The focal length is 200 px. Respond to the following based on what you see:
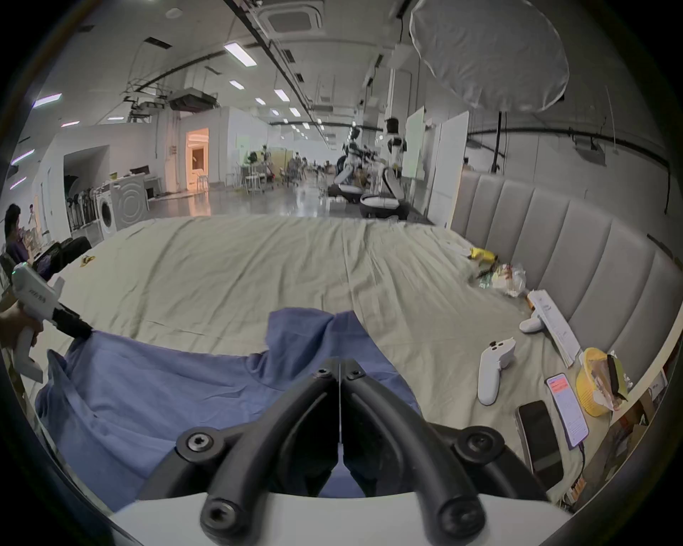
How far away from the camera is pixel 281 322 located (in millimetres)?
294

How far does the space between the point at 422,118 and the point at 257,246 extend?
151.06 inches

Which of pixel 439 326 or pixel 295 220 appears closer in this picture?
pixel 439 326

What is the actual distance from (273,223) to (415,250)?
1.884 feet

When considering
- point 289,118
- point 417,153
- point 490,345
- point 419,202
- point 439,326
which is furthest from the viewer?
point 289,118

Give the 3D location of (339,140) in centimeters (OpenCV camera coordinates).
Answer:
(-7.4, -459.8, 601.6)

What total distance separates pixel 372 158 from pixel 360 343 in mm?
2566

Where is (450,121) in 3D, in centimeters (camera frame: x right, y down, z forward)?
(156.6, -218.9, 207.8)

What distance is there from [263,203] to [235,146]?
149.41 inches

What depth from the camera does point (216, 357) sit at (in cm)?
24.0

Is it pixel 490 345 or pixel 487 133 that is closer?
pixel 490 345

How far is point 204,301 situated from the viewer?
0.34m

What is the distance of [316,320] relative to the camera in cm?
30.7

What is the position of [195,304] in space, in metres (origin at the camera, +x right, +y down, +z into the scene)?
(-0.288, 0.061, 0.327)

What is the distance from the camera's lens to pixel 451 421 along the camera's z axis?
186 millimetres

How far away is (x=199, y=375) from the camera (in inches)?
8.16

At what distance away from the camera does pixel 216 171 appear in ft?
17.31

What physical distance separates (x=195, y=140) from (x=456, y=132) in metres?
7.52

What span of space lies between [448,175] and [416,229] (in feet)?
7.11

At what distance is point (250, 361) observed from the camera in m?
0.24

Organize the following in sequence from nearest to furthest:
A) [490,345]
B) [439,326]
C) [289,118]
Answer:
[490,345], [439,326], [289,118]

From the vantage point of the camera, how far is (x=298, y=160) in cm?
578.9

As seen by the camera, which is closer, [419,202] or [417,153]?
[417,153]
